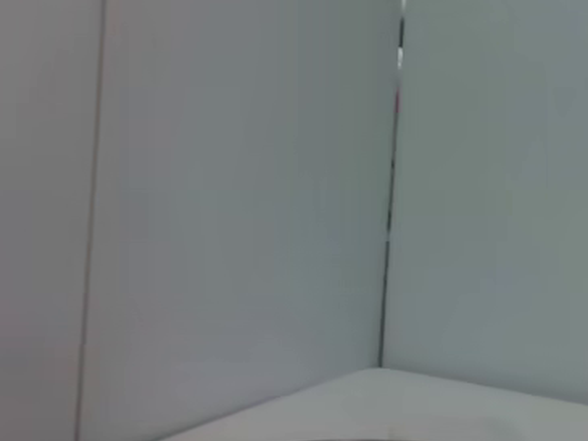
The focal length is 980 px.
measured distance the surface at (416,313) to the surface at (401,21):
30.8 centimeters
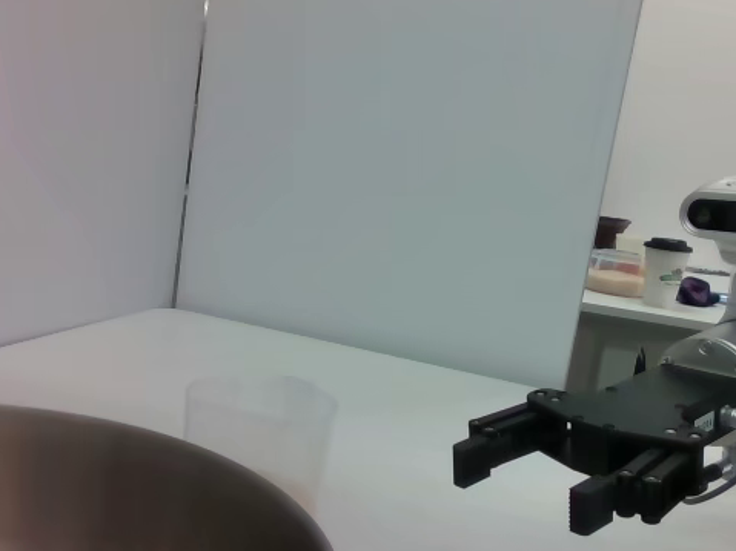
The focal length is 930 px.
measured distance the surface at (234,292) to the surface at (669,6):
157.6 centimeters
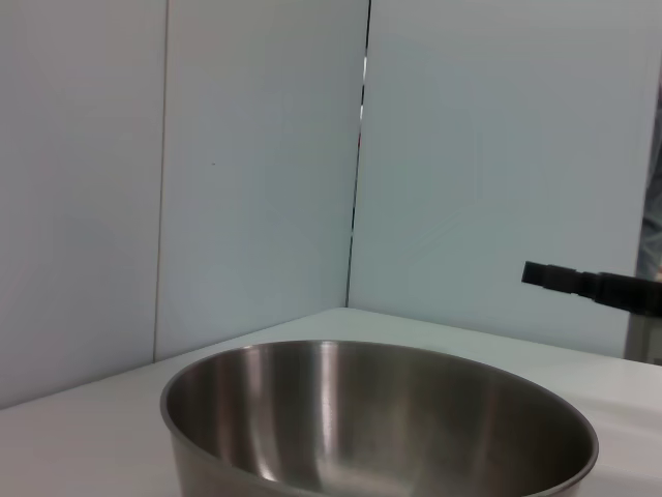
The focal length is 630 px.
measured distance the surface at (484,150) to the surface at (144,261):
52.3 centimeters
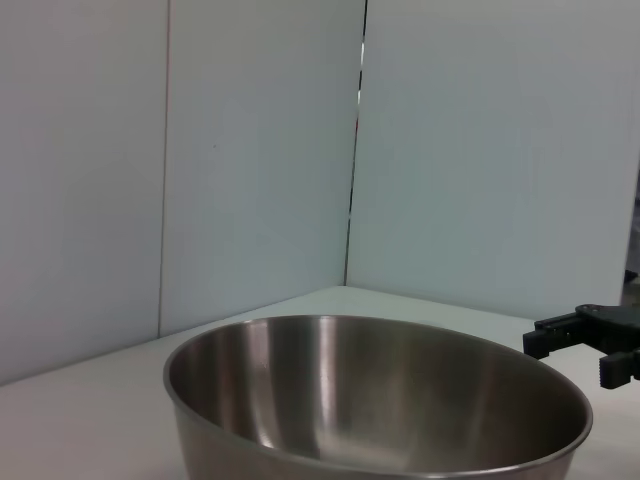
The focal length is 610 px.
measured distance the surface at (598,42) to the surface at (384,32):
31.8 centimeters
